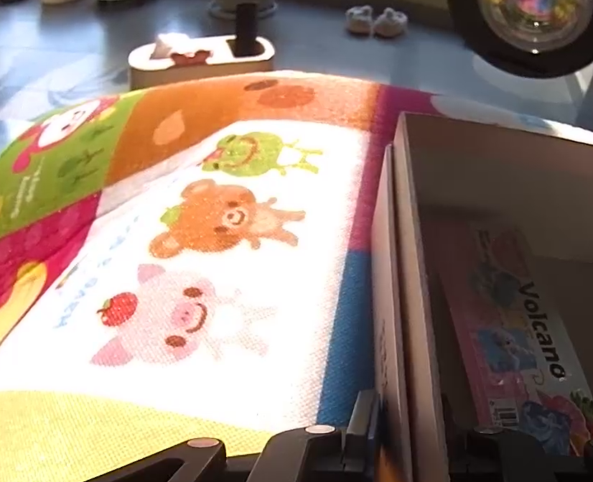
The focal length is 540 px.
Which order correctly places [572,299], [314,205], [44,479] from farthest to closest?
[314,205] > [572,299] > [44,479]

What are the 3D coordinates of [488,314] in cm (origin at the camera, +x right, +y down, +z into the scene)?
(7.0, 2.7, 18.8)

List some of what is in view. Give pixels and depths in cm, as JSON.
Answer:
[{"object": "cardboard box", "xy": [577, 176], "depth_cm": 21.1}]

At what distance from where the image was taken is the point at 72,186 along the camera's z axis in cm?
40.3

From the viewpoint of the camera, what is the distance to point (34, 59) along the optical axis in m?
1.735

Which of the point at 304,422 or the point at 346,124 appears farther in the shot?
the point at 346,124

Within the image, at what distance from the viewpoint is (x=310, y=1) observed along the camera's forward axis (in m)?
2.177

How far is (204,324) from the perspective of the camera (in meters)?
0.207

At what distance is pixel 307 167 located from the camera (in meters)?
0.285

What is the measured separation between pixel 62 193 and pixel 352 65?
145.1cm

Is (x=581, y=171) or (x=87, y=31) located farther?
(x=87, y=31)

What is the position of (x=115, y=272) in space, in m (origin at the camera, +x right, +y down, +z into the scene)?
(-0.083, 0.013, 0.236)

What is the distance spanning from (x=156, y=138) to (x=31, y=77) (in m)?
1.567

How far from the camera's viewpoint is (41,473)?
0.160 metres

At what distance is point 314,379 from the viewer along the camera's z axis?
190 millimetres

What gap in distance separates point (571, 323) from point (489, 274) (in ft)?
0.160

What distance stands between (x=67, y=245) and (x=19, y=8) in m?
2.493

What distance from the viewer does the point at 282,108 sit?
1.102 ft
